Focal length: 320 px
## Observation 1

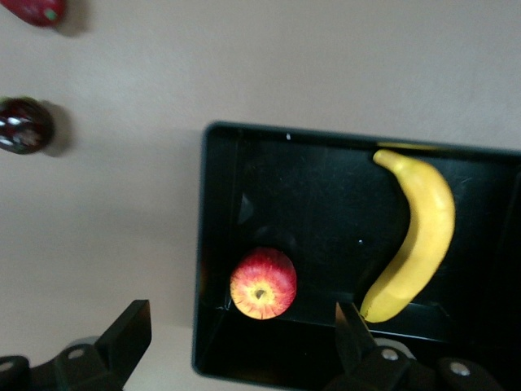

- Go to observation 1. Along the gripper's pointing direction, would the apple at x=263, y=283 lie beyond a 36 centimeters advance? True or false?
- false
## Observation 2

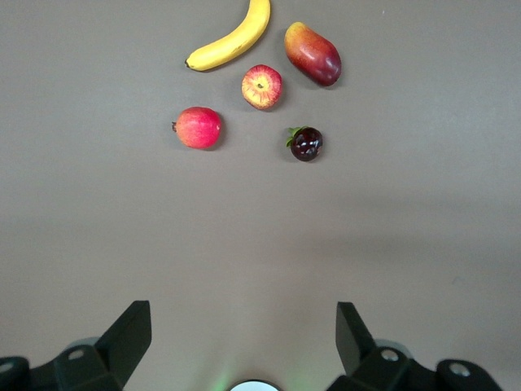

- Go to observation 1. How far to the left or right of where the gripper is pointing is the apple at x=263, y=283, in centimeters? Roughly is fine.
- 1 centimeter to the right, roughly.
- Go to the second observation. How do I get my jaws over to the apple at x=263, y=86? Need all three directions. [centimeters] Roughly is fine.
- Roughly 1 centimeter to the right, 22 centimeters up and 39 centimeters forward.
